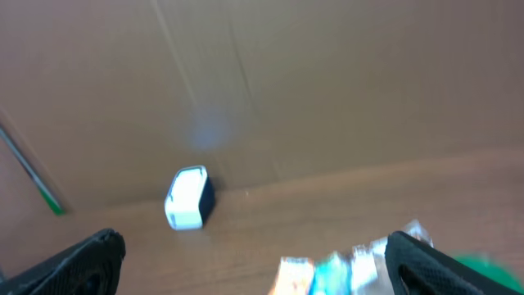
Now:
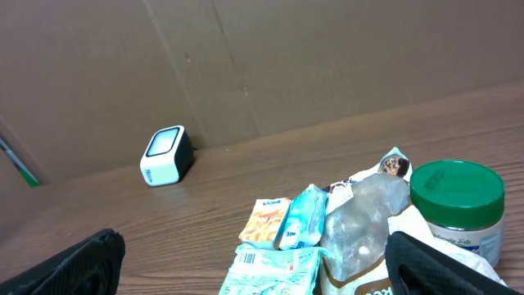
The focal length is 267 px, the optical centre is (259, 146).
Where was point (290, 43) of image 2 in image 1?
[310, 98]
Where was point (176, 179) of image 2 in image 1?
[199, 226]
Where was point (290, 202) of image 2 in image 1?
[314, 270]
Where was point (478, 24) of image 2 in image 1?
[494, 86]
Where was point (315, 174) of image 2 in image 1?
[336, 233]
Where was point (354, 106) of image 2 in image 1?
[372, 156]
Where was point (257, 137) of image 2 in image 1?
[276, 181]
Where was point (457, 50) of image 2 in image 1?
[473, 109]
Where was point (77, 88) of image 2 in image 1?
[105, 130]
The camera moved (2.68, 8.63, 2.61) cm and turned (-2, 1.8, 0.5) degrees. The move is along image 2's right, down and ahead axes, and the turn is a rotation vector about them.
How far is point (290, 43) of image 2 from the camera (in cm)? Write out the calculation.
Same point in image 1: (310, 98)
Lens distortion: small
Without the rotation = (310, 98) rotated by (2, -1.8, -0.5) degrees = (301, 88)
Shift in y = 88 − 43 = 45 px
Pixels from centre = 88 − 146 = -58 px
Depth = (focal length × move down − pixels from centre × move ahead) / shift = (267 × 8.63 − (-58) × 2.61) / 45 = (2304.21 − (-151.38)) / 45 = 2455.59 / 45 = 54.6 cm
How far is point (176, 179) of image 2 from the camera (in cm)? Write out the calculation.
Same point in image 1: (199, 226)
Lens distortion: small
Without the rotation = (199, 226) rotated by (2, -1.8, -0.5) degrees = (191, 217)
Shift in y = 217 − 179 = 38 px
Pixels from centre = 217 − 146 = 71 px
Depth = (focal length × move down − pixels from centre × move ahead) / shift = (267 × 8.63 − 71 × 2.61) / 38 = (2304.21 − 185.31) / 38 = 2118.9 / 38 = 55.8 cm
